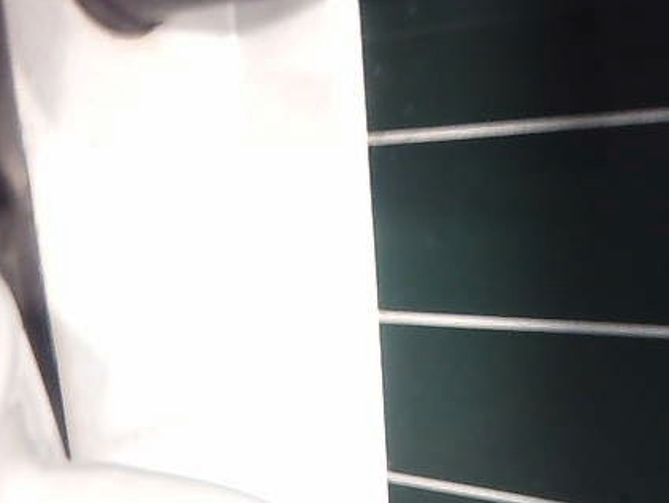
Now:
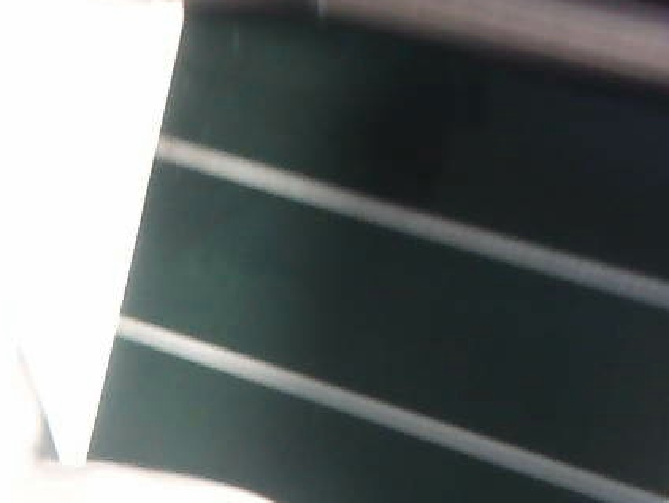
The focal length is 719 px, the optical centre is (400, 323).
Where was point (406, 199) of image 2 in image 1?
[629, 95]
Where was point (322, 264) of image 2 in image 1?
[555, 195]
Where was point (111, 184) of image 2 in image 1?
[338, 187]
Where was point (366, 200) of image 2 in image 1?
[585, 113]
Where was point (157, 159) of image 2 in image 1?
[371, 147]
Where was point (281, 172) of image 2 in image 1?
[488, 117]
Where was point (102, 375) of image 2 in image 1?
[377, 367]
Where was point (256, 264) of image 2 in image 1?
[488, 218]
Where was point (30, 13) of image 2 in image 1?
[231, 57]
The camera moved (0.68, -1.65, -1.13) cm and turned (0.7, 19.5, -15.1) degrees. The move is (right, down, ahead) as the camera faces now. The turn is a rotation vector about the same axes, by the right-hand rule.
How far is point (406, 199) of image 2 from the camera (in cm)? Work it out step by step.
Match in image 1: (629, 95)
Lens distortion: small
Without the rotation = (629, 95) rotated by (-0.7, -19.5, 15.1) degrees = (426, 150)
Parallax in y = 150 − 199 = -49 px
Pixels from centre = 150 − 323 = -173 px
Depth = (focal length × move down − pixels from centre × move ahead) / parallax = (719 × (-1.65) − (-173) × (-1.13)) / (-49) = (-1186.35 − 195.49) / (-49) = -1381.84 / (-49) = 28.2 cm
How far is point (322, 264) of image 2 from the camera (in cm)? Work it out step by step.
Match in image 1: (555, 195)
Lens distortion: small
Without the rotation = (555, 195) rotated by (-0.7, -19.5, 15.1) degrees = (336, 219)
Parallax in y = 219 − 264 = -45 px
Pixels from centre = 219 − 323 = -104 px
Depth = (focal length × move down − pixels from centre × move ahead) / parallax = (719 × (-1.65) − (-104) × (-1.13)) / (-45) = (-1186.35 − 117.52) / (-45) = -1303.87 / (-45) = 29.0 cm
